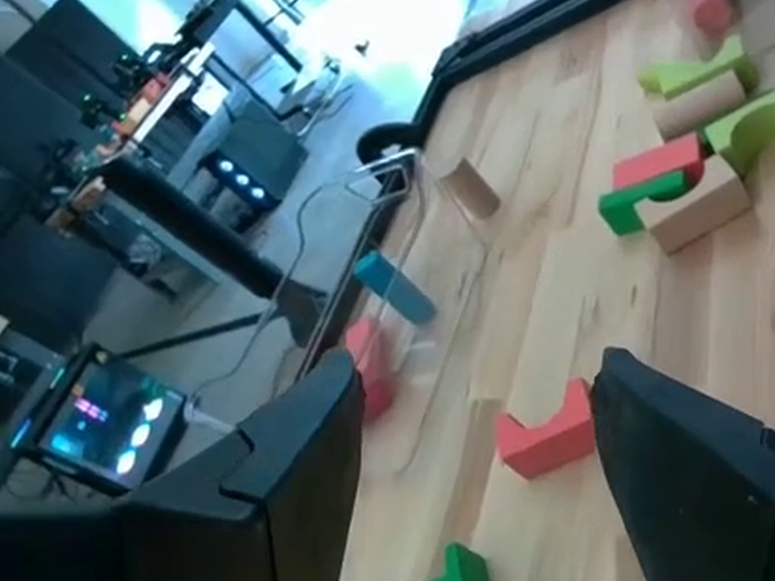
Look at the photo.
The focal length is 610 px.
- Of the blue block at [379, 273] and the red rectangular block at [674, 157], how many sit further left in the photo than the red rectangular block at [674, 157]: none or one? Return JSON.
- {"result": "one"}
- Suppose the picture is rotated 360 degrees. Which side of the gripper would the red rectangular block at [674, 157] then be on, left or right? Return JSON.
- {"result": "right"}
- When handing tools across in bottom-to-top image order, which of the red rectangular block at [674, 157] or the blue block at [379, 273] passes over first? Return JSON.
- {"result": "the blue block"}
